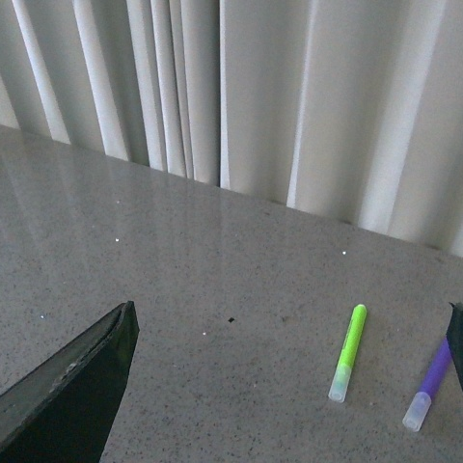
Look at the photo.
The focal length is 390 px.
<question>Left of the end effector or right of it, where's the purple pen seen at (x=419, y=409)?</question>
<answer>right</answer>
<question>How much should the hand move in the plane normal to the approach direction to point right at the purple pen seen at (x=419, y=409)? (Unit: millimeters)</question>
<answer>149 mm right; 256 mm down</answer>
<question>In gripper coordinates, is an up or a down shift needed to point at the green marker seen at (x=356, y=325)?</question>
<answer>down</answer>
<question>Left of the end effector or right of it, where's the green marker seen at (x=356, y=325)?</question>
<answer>right</answer>
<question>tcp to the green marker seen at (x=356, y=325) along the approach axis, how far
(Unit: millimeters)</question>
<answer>roughly 255 mm</answer>
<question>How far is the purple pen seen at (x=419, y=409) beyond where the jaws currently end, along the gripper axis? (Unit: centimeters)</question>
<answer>roughly 15.7 cm</answer>
